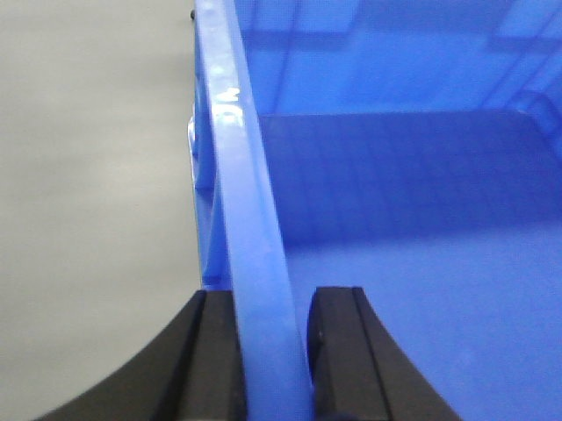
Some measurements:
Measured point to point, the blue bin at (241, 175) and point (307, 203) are 21.3 centimetres apart.
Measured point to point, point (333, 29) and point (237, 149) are 22.0 centimetres apart.
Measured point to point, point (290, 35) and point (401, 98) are 11.5 centimetres apart.
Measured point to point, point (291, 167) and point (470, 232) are 14.5 centimetres apart.
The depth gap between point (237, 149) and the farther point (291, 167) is 21.9 centimetres.
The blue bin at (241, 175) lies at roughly 11.1 centimetres from the camera.
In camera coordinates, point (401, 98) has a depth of 36.3 centimetres.
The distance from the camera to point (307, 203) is 32.0 centimetres.
